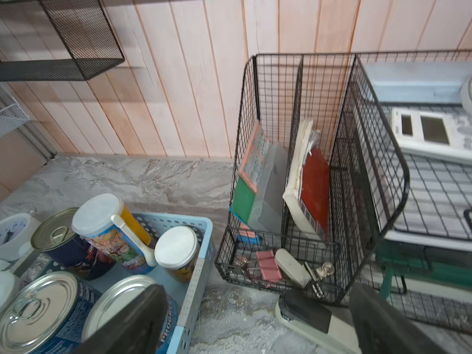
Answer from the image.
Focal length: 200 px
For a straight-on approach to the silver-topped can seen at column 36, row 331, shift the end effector 25.4 centimetres to the left and 15.8 centimetres down.
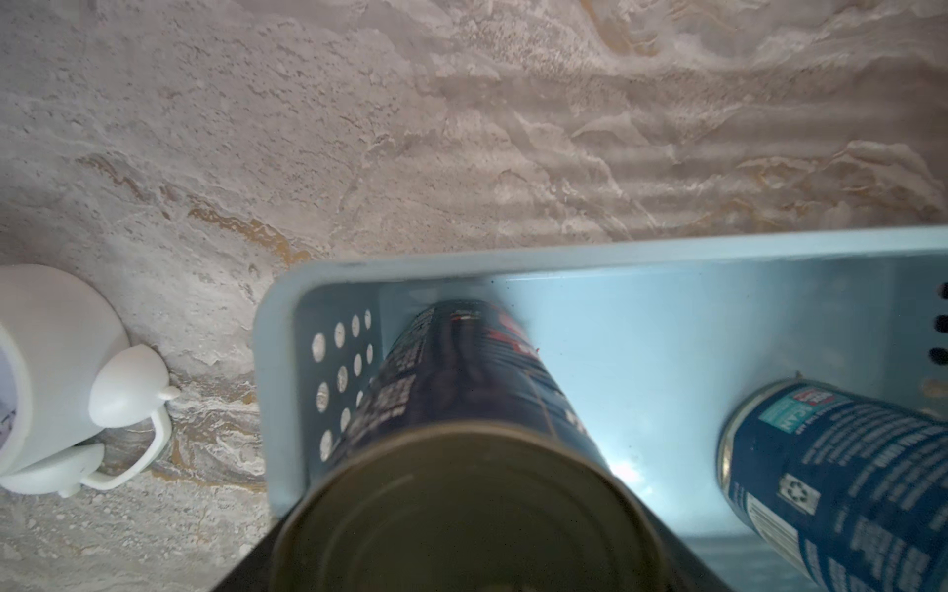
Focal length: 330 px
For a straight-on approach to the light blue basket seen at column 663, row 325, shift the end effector 10.2 centimetres to the right and 0.0 centimetres up.
